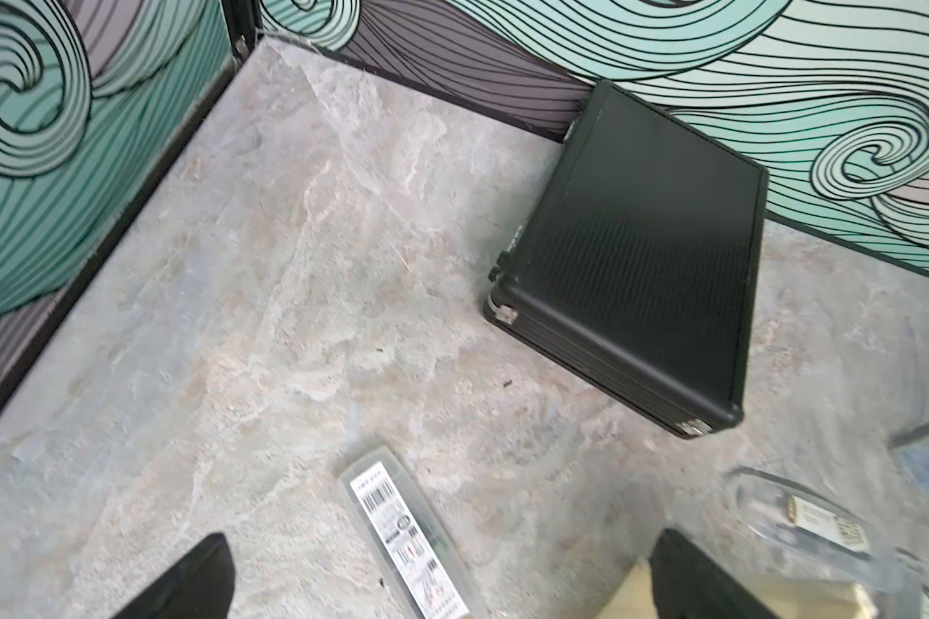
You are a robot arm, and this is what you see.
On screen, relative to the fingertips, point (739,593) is lower.
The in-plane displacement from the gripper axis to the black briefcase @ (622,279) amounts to 15 cm to the right and 6 cm down.
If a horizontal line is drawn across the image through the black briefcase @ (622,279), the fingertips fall below it.
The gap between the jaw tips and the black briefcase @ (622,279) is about 31 cm.
